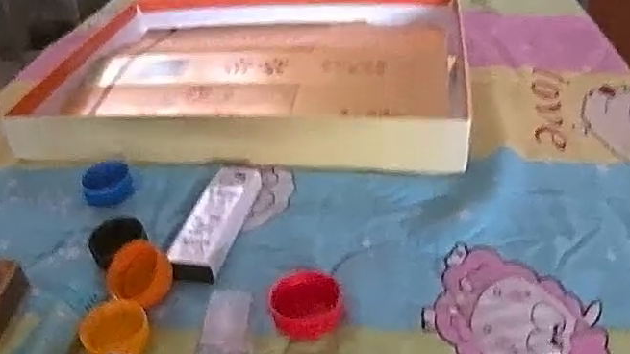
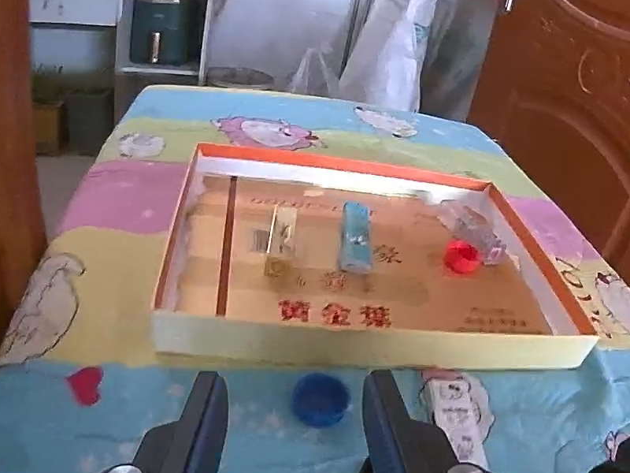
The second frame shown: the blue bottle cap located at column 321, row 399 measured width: 0.032 meters
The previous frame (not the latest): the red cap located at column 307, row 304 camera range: 0.250 meters
